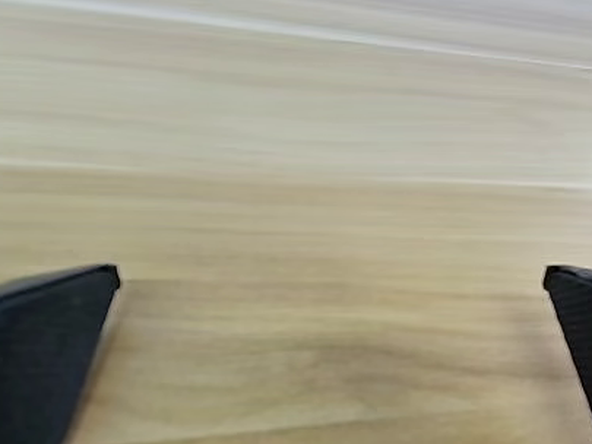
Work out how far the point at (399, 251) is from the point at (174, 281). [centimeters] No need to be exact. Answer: roughly 7 centimeters
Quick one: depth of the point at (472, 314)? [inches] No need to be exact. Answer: roughly 5 inches
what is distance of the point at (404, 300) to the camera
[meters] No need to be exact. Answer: roughly 0.12 meters
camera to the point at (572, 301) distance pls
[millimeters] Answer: roughly 87 millimeters
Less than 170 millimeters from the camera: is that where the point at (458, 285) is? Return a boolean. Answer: true
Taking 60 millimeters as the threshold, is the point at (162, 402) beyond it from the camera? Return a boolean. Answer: true
